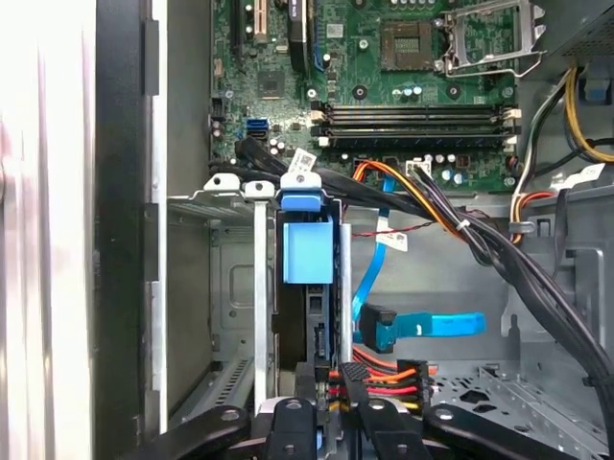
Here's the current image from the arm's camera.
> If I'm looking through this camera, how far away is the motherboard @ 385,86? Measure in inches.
approximately 12.0 in
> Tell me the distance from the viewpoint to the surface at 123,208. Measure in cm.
approximately 14.8 cm
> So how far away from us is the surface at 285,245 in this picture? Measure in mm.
approximately 163 mm
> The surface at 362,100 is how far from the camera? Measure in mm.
approximately 305 mm
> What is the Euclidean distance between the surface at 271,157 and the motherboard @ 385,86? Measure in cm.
approximately 12.6 cm
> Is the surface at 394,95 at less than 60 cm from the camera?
yes
